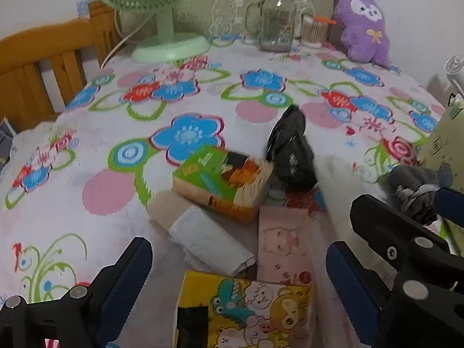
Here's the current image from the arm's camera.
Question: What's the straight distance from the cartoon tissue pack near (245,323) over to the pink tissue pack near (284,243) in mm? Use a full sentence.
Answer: The actual distance between the cartoon tissue pack near (245,323) and the pink tissue pack near (284,243) is close to 71mm.

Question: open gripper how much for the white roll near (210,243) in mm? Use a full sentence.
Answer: Width-wise, the white roll near (210,243) comes in at 31mm.

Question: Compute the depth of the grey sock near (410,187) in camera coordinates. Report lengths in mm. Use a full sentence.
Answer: Seen from the camera, the grey sock near (410,187) lies at a depth of 186mm.

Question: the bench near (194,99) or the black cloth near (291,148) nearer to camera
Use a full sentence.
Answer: Out of the bench near (194,99) and the black cloth near (291,148), closest to the camera is the black cloth.

